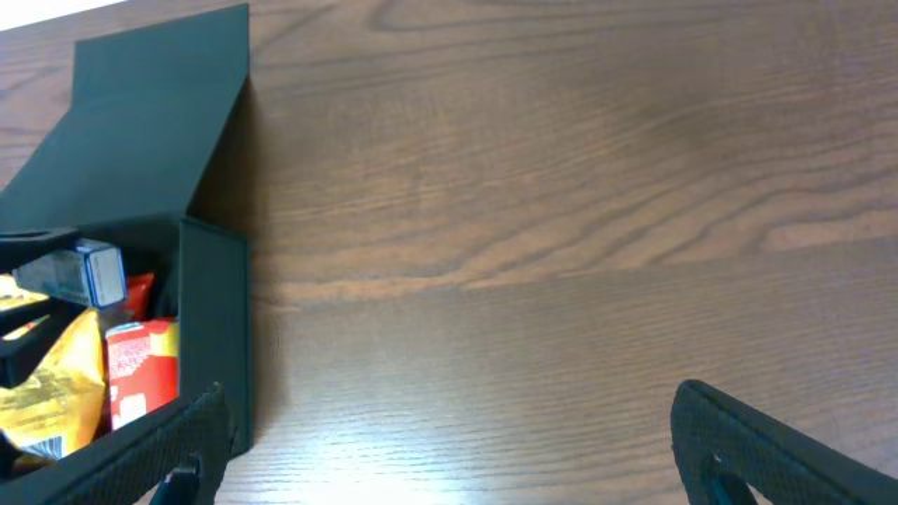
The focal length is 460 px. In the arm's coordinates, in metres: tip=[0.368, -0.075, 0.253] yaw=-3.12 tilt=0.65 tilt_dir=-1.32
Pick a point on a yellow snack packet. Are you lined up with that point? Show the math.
Yellow snack packet: at (51, 408)
Where the gripper would land, going straight down: (504, 366)
Offset right in the image: about -0.328 m
Offset up in the image: about -0.033 m
Image right, in the arm's axes = (cos(yaw), sin(yaw)) = (cos(-3.12), sin(-3.12)) = (-1.000, -0.022)
Image up, in the arm's axes = (-sin(yaw), cos(yaw)) = (0.022, -1.000)
Move = offset right * image right + offset up * image up = -0.328 * (-1.000, -0.022) + (-0.033) * (0.022, -1.000) = (0.327, 0.040) m
Target = tip + move = (0.368, -0.075) + (0.327, 0.040) = (0.695, -0.035) m
Distance to move = sqrt(0.327^2 + 0.040^2) = 0.329 m
Lined up (within 0.02 m)? 0.329 >= 0.02, so no
